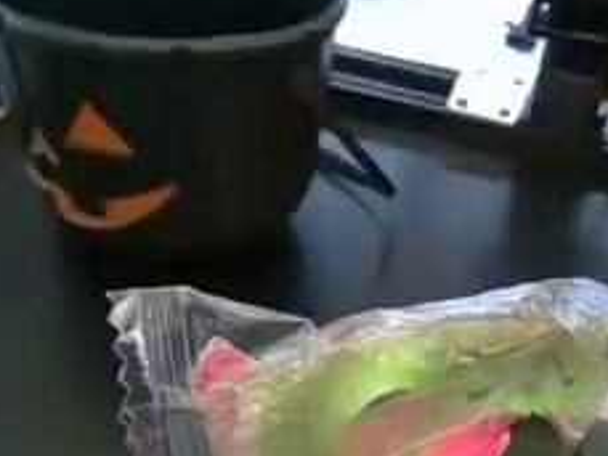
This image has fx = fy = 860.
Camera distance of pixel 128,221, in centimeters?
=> 43.8
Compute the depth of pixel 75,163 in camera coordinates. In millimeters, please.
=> 425
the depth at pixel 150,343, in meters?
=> 0.146
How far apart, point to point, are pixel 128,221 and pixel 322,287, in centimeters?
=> 10.2
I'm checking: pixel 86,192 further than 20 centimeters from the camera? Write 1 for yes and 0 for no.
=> 1
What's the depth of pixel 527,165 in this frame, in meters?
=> 0.576
